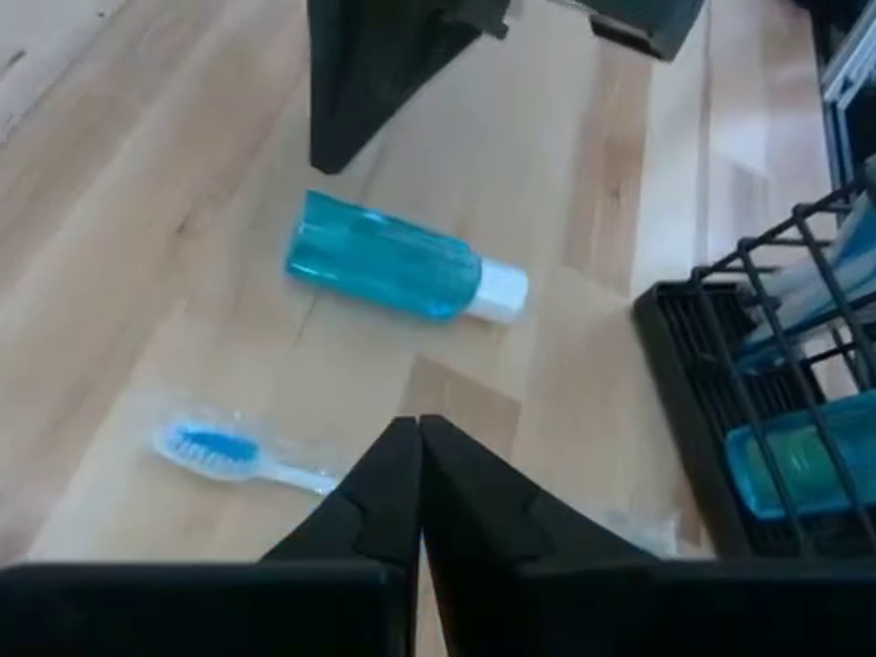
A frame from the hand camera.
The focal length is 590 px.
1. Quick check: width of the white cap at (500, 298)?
approx. 0.7 inches
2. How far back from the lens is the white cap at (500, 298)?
approx. 8.9 inches
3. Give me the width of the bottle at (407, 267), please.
approx. 1.2 inches
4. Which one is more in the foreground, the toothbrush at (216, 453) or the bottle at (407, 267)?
the toothbrush
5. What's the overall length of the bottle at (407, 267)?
approx. 3.5 inches
